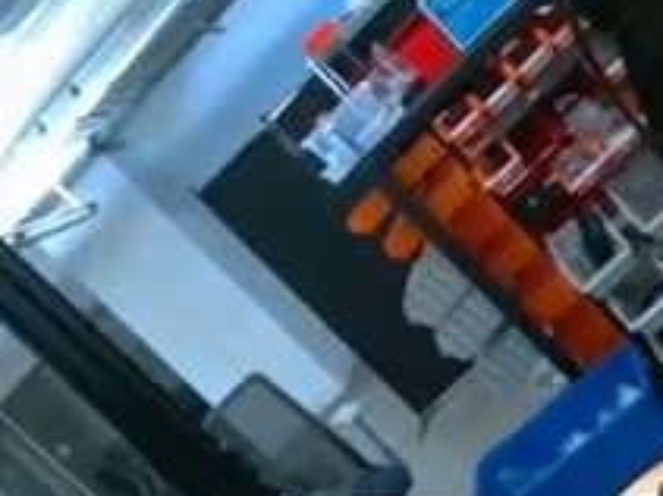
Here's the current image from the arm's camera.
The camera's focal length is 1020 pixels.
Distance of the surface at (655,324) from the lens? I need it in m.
2.311 m
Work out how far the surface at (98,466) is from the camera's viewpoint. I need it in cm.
508.4 cm
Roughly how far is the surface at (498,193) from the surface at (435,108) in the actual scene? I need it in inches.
10.1 in
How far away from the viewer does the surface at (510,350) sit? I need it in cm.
282.0 cm
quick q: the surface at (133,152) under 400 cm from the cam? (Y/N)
N
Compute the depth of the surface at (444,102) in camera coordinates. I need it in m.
2.440 m
